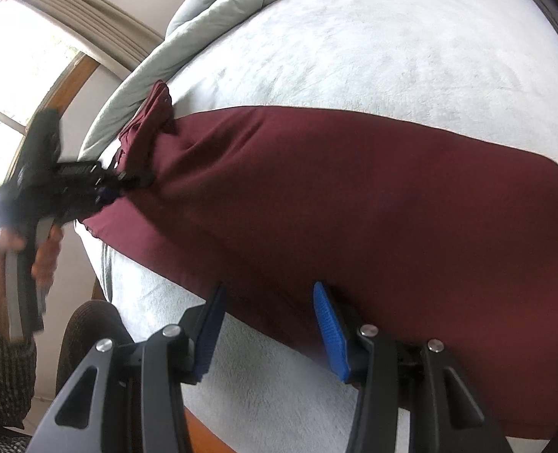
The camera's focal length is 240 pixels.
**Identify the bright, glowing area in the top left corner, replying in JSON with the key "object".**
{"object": "window"}

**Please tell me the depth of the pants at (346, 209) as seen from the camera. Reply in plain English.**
The camera is 14.5 cm from the pants at (346, 209).

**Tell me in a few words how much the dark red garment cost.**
Can't tell from the photo.

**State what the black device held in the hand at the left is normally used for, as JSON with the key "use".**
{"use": "gripping and picking things up"}

